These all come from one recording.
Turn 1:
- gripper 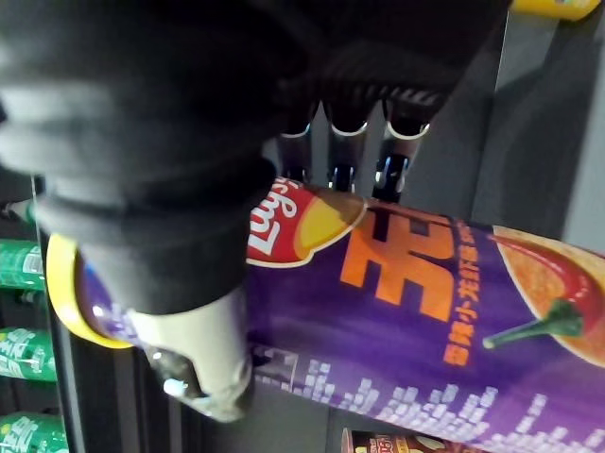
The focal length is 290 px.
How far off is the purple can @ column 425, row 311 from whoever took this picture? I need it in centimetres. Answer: 9.2cm.
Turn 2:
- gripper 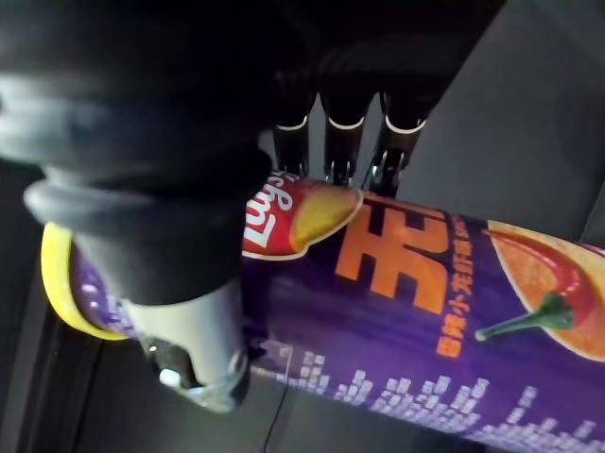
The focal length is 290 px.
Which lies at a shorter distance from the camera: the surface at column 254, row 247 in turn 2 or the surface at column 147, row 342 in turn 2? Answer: The surface at column 147, row 342 in turn 2.
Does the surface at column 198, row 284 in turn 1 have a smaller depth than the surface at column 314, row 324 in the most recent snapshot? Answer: Yes.
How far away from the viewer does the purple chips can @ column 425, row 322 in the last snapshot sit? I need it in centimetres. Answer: 9.1cm.
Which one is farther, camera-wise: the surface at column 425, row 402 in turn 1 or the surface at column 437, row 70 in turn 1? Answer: The surface at column 425, row 402 in turn 1.
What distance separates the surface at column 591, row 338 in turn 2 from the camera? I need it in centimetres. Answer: 9.0cm.
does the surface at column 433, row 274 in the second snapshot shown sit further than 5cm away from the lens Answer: Yes.
